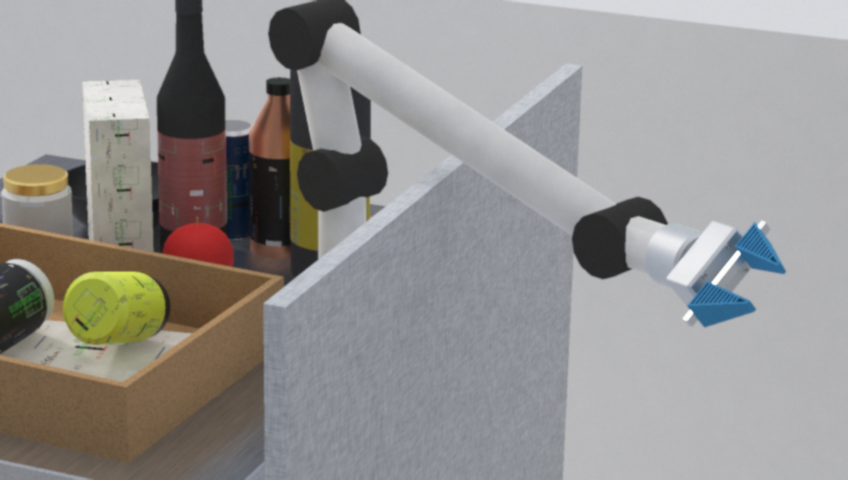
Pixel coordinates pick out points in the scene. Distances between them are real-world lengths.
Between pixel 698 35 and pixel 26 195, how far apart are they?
4.582 m

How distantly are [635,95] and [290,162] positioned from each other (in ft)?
12.443

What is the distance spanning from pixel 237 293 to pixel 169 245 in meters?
0.149

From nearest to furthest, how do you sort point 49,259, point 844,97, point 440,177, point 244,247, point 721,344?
point 440,177
point 49,259
point 244,247
point 721,344
point 844,97

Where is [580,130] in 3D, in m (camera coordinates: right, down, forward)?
(0.423, -0.296, 5.682)

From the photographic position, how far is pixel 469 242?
2.130 m

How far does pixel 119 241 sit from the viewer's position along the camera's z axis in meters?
2.230

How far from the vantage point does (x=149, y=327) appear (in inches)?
81.86

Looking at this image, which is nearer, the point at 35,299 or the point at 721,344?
the point at 35,299

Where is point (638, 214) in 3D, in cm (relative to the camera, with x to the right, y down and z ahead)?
(19.7, -2.3, 193.3)

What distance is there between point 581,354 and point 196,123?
82.01 inches

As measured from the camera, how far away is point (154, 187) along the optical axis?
2.517 m

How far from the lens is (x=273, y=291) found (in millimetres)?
2111

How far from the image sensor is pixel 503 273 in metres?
2.251

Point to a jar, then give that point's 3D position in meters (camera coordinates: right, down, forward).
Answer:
(115, 307), at (-0.297, 0.065, 2.021)

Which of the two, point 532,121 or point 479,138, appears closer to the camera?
point 479,138

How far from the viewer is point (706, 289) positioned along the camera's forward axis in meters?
1.805

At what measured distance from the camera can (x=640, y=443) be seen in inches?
153.11
